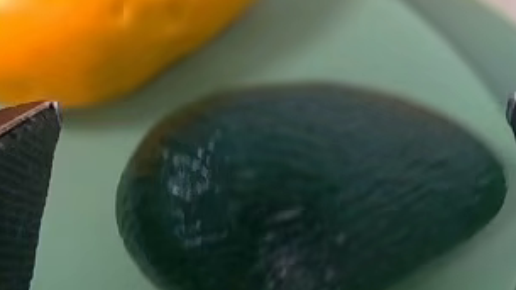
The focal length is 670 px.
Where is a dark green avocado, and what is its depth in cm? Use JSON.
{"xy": [274, 206], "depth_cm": 13.5}
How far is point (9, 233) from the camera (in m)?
0.08
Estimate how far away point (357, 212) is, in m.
0.14
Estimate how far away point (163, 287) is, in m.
0.14
